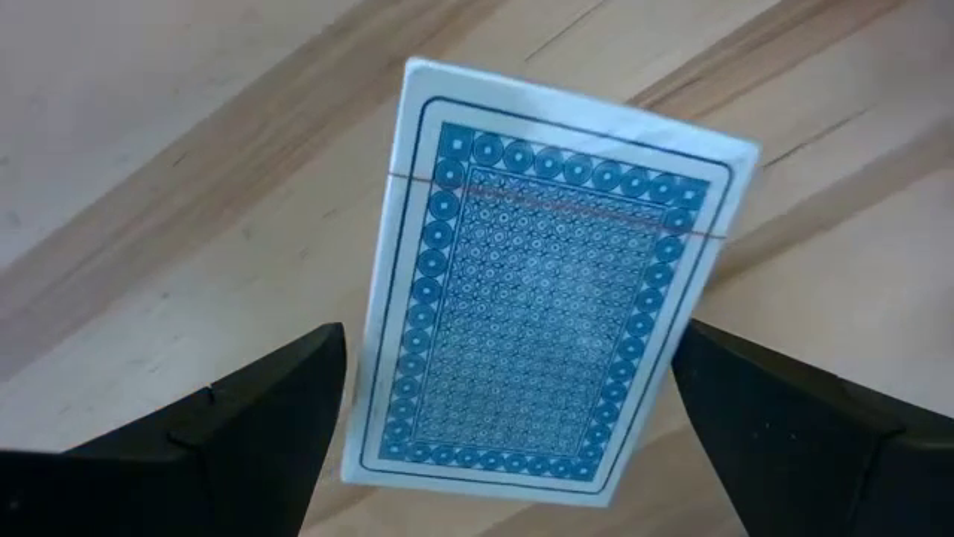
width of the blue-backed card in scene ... 6.5 centimetres
